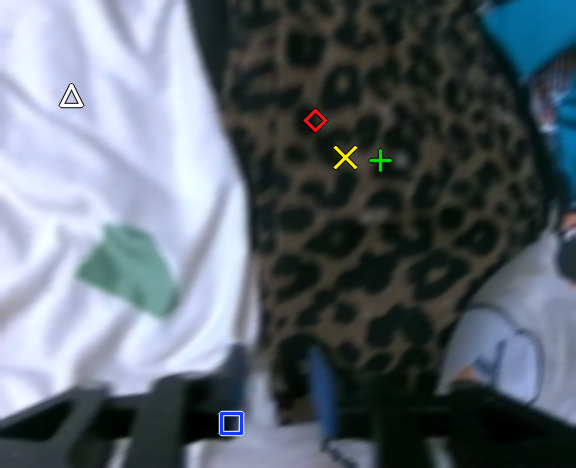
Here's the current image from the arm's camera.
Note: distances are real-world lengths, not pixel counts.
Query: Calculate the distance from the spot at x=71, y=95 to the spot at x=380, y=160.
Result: 17.7 cm
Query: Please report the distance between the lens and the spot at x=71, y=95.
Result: 23.3 cm
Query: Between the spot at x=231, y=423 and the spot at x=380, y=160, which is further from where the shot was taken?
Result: the spot at x=380, y=160
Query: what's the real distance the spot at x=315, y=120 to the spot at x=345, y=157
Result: 2.4 cm
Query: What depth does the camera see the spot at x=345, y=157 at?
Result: 22.7 cm
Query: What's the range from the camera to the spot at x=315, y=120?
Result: 22.3 cm
